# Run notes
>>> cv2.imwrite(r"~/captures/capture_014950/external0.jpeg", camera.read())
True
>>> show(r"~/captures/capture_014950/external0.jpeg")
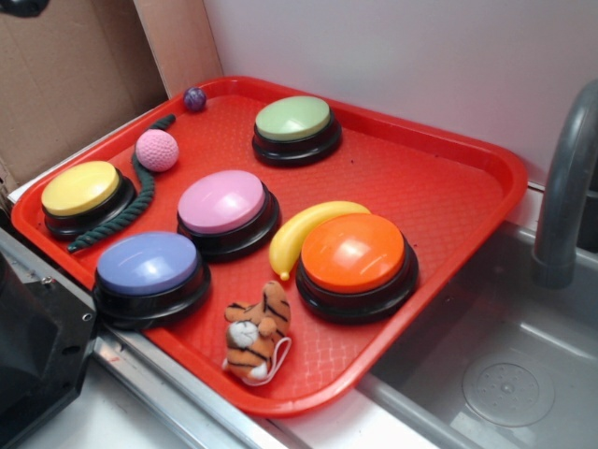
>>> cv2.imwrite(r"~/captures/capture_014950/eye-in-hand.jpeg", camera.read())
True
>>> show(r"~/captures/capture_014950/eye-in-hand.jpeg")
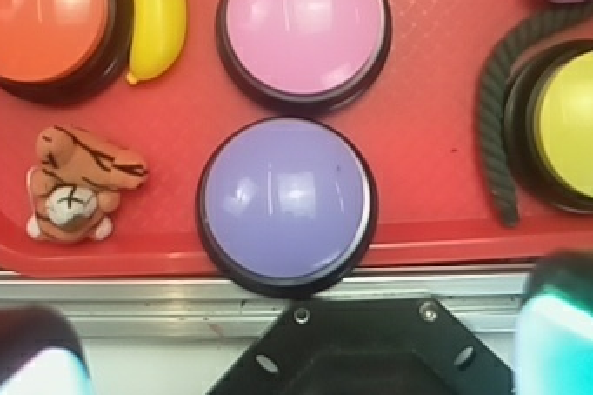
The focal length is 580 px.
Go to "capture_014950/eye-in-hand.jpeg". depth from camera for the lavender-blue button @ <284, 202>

254 mm

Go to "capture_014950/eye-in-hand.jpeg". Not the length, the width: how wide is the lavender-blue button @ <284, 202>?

78 mm

